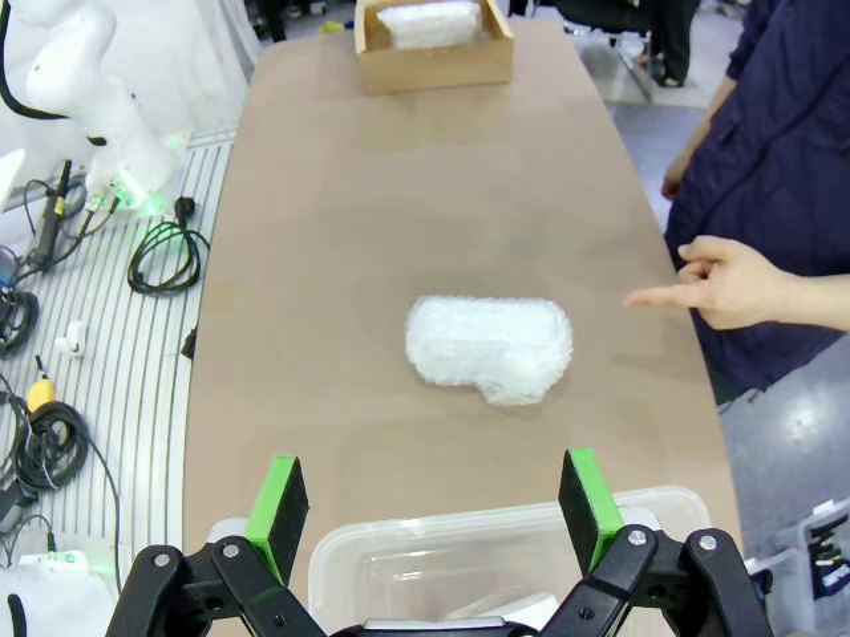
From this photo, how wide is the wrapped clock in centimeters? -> ~10.6 cm
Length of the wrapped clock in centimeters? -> ~15.6 cm
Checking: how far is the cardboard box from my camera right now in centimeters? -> ~67.1 cm
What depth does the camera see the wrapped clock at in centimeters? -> ~43.7 cm
